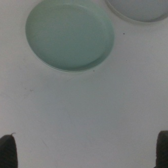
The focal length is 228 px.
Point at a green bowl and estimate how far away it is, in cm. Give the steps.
Position in the image: (68, 34)
Opposite edges: (26, 36), (114, 36)
Size in pixels = 114 - 26 = 88 px
Physical size ~ 18.3 cm
Distance from the camera = focal length * physical size / size in pixels = 228 * 18.3 / 88 = 47.4 cm
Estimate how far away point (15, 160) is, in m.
0.12
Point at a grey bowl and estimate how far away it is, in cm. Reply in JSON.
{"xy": [142, 7], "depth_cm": 54.5}
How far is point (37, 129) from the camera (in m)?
0.40
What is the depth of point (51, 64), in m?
0.45
